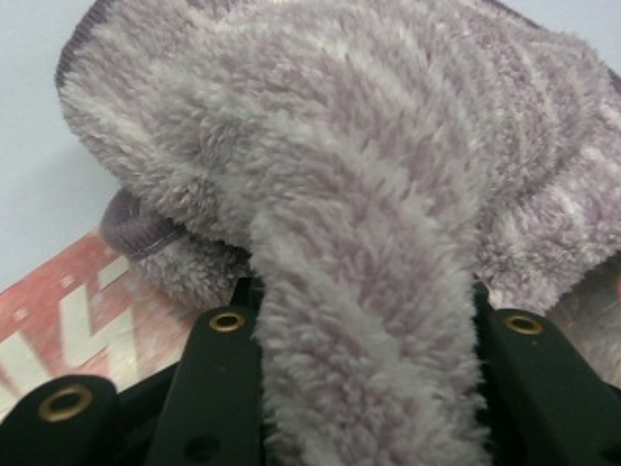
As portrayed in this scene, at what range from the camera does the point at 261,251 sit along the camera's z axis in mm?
71

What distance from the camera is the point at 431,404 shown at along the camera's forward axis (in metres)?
0.06

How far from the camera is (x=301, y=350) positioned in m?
0.06

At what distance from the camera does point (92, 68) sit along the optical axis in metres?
0.09

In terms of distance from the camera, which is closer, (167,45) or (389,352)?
(389,352)

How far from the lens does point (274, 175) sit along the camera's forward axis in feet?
0.24

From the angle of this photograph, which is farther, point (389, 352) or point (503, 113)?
point (503, 113)

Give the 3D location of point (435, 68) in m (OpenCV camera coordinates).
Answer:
(0.023, -0.031, 0.078)

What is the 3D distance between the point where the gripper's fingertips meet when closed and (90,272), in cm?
7.3

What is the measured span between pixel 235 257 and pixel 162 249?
1.7 centimetres

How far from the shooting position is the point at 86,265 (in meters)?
0.12

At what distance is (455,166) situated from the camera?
7.5 centimetres

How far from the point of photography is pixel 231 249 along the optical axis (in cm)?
9.7

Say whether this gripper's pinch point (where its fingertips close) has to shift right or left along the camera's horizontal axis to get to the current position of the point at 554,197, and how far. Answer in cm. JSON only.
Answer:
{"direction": "right", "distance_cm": 4.6}

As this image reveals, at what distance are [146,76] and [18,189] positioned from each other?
0.08m

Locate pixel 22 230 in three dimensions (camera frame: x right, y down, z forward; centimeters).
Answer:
(-9.0, -0.1, 13.0)

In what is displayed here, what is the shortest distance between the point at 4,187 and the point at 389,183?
13.2cm

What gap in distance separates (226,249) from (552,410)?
69mm

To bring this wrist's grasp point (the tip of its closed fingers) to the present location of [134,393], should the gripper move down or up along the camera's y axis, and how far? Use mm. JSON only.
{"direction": "down", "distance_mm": 18}

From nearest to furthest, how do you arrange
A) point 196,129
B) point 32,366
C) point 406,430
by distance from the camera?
point 406,430 < point 196,129 < point 32,366

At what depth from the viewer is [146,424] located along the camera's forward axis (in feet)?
0.22

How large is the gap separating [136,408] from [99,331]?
0.05 m

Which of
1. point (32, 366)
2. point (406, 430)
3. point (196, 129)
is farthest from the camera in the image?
point (32, 366)

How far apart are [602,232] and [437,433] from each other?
65 millimetres

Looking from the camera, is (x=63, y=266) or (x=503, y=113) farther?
(x=63, y=266)

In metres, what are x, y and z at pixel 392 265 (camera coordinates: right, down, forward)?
(0.013, 0.005, 0.067)

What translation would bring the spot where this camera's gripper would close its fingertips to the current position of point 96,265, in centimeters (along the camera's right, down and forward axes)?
(-7.0, 0.2, 0.6)
